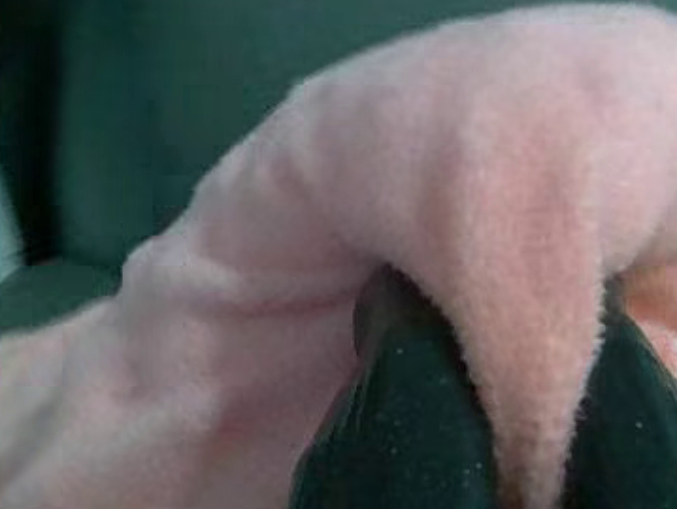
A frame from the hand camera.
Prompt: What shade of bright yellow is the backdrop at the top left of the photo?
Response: It's dark green, not yellow.

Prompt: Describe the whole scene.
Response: A soft, fuzzy pink piece of fabric fills much of the view, bunched and folded around the dark gripper fingers at the bottom. Part of it hangs down between the two fingers. Behind it is a plain dark green backdrop.

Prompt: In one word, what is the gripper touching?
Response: Fabric

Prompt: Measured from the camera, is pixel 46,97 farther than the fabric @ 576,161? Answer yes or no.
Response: yes

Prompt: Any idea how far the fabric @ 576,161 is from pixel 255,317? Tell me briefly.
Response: I get 62 millimeters.

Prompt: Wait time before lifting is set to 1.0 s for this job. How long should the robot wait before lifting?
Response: 1.0 s

